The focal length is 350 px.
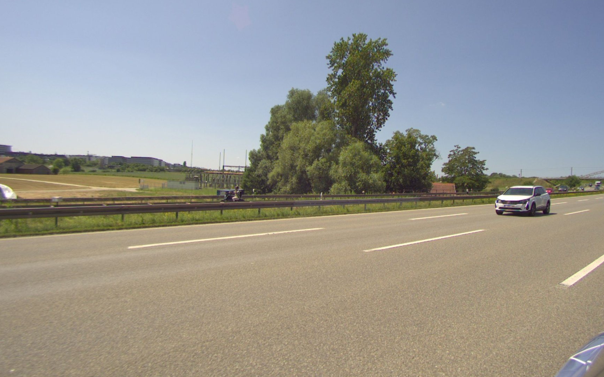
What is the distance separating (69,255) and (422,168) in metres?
61.5

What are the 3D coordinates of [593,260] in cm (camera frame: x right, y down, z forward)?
(598, 142, 713)

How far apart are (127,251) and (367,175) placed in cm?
4294

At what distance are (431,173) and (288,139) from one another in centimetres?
2943

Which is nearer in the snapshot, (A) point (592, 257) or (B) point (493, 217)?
(A) point (592, 257)

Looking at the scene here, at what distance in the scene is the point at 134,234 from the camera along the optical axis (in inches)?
424

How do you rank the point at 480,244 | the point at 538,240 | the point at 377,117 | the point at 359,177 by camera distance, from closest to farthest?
the point at 480,244 → the point at 538,240 → the point at 359,177 → the point at 377,117

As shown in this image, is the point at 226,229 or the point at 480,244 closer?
the point at 480,244

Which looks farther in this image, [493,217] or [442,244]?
[493,217]

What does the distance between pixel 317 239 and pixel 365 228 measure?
11.1 feet

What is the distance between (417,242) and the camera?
9420mm

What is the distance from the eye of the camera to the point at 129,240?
9.37 m

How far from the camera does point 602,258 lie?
24.0 feet

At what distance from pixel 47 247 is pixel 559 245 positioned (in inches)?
502

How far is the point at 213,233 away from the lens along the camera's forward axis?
10992 millimetres

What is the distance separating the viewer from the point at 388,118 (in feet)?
199

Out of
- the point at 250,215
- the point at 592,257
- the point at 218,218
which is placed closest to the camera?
the point at 592,257

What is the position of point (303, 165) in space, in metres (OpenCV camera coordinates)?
(0.27, -3.39, 53.54)

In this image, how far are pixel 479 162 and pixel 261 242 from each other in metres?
78.3

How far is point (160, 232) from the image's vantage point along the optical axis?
1127 centimetres

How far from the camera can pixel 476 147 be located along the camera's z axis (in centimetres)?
7739

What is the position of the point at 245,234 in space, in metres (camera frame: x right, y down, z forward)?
(-1.76, 1.36, 10.84)

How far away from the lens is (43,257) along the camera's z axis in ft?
23.5
